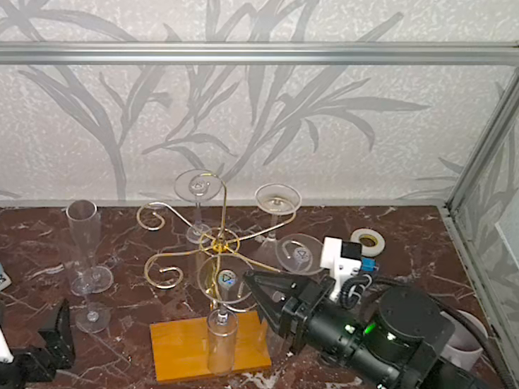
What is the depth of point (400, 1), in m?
0.921
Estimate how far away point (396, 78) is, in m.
1.042
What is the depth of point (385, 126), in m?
1.129
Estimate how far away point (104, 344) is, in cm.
100.3
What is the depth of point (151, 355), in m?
0.971
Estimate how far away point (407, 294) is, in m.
0.506
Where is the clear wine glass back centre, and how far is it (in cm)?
(198, 187), 78.8 cm
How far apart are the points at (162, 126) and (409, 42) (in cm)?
50.7
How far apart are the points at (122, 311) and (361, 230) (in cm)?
57.4
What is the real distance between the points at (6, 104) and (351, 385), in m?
0.874
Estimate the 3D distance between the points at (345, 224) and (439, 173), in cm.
25.8
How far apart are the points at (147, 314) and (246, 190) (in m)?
0.410
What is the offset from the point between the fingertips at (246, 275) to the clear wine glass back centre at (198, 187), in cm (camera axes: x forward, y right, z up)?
14.5, -5.5, 12.7
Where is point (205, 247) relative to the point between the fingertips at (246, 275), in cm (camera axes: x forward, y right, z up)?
9.4, -4.6, 3.5
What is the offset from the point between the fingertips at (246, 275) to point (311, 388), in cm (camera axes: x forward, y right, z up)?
29.8, 15.4, -22.0
